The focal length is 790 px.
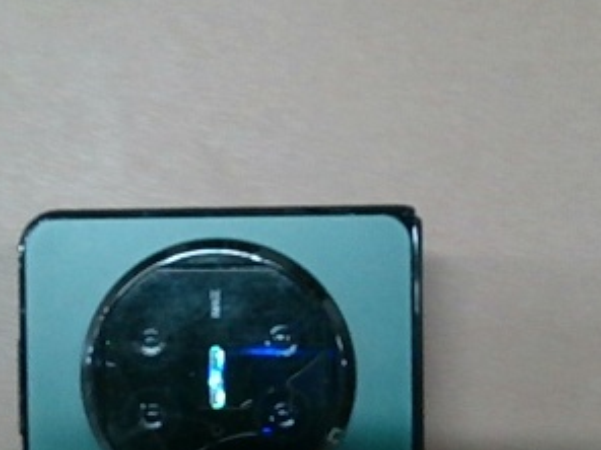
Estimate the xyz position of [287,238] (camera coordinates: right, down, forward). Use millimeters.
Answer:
(-2, 2, 128)

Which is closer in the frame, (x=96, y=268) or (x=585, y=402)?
(x=96, y=268)

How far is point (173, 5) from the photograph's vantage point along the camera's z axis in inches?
6.75

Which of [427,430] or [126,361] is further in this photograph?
[427,430]

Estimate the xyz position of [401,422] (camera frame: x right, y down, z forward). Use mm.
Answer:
(16, 32, 125)

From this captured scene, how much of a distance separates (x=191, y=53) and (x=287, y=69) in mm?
20

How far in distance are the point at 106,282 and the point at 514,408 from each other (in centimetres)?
8.9

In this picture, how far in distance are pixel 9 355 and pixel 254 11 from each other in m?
0.09

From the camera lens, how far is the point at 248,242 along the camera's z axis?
0.416 ft

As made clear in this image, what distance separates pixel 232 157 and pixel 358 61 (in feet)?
0.11

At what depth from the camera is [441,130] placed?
17.0 centimetres

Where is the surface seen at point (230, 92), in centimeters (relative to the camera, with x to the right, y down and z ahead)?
(-1.5, -2.7, 16.9)

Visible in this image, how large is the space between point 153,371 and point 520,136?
94mm

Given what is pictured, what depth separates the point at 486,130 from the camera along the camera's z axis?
0.17 metres

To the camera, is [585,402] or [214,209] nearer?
[214,209]

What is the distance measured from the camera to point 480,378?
16.3 cm

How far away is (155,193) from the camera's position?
0.17 meters

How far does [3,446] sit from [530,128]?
129mm

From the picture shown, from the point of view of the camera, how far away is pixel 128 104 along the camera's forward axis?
169 mm

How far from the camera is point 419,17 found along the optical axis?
0.568 ft

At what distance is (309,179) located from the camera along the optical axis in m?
0.17
